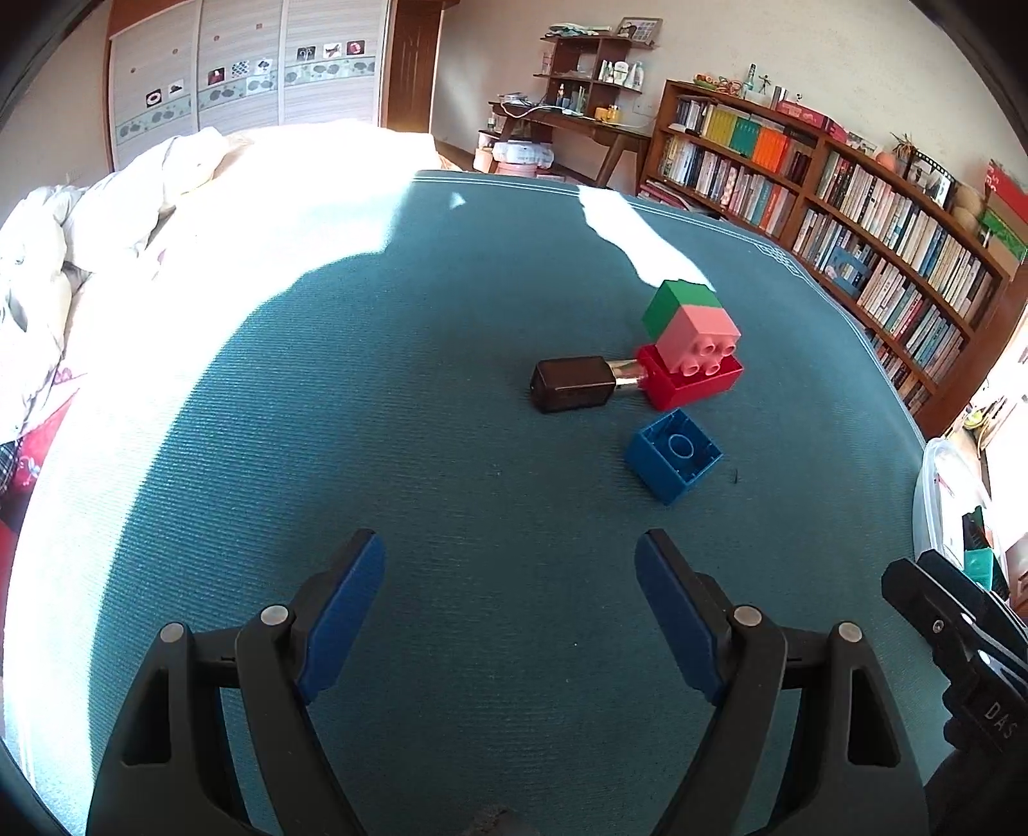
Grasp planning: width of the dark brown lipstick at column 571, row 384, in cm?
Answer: 2.4cm
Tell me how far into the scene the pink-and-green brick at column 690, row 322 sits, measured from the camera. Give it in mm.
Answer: 163mm
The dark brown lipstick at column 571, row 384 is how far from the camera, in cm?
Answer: 17.2cm
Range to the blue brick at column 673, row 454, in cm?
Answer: 15.7cm
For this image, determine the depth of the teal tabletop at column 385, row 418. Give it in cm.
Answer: 16.8cm
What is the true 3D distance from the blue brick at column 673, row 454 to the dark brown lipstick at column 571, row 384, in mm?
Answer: 54mm
